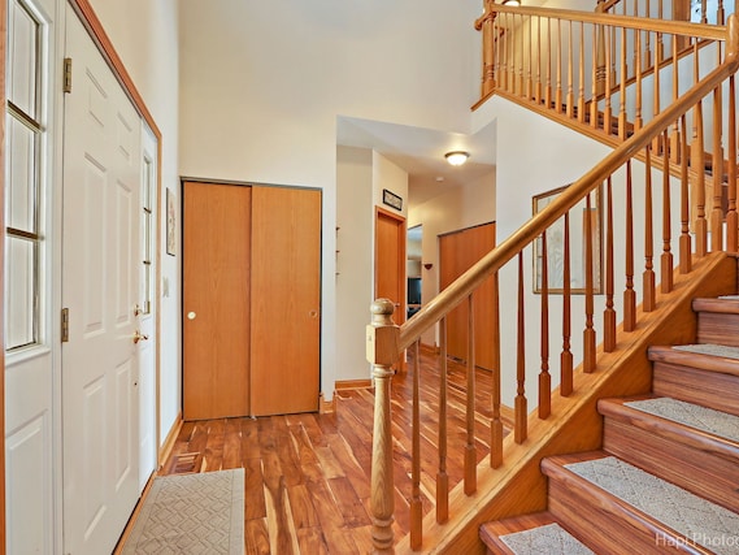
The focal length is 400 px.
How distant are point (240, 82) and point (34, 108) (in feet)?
8.29

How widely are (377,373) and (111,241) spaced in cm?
123

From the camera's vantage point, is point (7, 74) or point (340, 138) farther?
point (340, 138)

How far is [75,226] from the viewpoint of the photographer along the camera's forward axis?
130cm

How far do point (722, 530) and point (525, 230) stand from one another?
0.97m

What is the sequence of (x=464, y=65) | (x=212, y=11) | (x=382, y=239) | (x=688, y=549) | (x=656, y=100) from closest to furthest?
(x=688, y=549) < (x=656, y=100) < (x=212, y=11) < (x=464, y=65) < (x=382, y=239)

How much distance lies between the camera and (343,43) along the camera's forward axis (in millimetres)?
3598

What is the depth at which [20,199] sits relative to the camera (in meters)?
1.07

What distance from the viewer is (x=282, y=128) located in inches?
136

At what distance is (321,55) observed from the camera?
3552mm

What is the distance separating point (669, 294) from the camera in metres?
1.66

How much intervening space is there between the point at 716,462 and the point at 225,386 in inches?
125

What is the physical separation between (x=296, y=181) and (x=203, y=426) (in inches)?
85.6

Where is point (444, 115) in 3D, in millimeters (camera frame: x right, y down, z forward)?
(737, -1588, 3856)

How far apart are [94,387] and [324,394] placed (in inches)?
87.4

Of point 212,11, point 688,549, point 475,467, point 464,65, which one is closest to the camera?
point 688,549

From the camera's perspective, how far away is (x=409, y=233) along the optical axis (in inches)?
322

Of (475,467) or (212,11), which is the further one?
(212,11)

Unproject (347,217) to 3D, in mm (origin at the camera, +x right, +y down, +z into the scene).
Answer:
(-241, -655, 4331)

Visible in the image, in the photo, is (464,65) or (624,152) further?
(464,65)

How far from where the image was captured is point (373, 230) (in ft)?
14.3

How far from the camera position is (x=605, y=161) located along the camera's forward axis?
1.52 meters

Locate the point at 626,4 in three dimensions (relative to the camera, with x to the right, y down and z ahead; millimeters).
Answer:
(2232, -2368, 3405)
